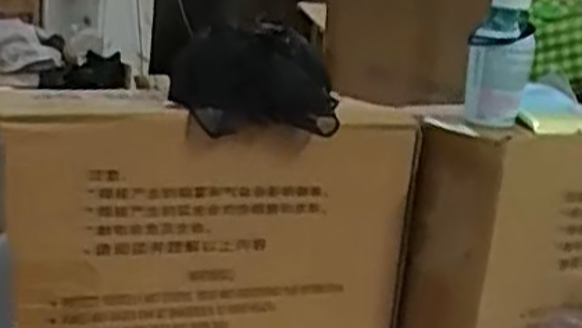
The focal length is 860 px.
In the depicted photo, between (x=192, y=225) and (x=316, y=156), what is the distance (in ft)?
0.293

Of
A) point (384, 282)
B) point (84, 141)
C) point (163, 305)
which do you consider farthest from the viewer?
point (384, 282)

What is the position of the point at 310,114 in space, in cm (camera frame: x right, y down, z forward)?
(1.1, -2.9, 53.0)

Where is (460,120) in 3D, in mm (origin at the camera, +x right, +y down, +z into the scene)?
(113, -29, 605)

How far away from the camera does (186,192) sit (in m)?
0.520

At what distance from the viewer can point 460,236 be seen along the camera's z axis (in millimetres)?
570

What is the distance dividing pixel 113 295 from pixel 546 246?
28.4cm

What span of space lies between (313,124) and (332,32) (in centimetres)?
107.2

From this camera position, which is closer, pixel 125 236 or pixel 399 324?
pixel 125 236

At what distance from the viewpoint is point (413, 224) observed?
59.8 cm

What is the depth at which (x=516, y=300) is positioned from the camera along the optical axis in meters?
0.578

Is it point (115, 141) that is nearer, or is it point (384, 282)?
point (115, 141)

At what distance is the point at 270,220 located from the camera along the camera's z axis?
21.77 inches

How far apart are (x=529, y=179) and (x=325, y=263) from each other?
13.8 cm

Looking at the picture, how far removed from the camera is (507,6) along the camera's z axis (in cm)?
57.3

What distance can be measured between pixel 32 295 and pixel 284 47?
0.211 metres

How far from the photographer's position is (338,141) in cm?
54.9

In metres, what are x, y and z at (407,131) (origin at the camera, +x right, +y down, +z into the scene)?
(0.075, -0.021, 0.582)

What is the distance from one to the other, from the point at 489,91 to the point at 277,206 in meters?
0.158

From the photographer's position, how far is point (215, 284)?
1.794ft

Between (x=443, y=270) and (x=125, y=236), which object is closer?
(x=125, y=236)

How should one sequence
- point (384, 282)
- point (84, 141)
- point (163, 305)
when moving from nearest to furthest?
1. point (84, 141)
2. point (163, 305)
3. point (384, 282)

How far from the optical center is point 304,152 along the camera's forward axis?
542 millimetres
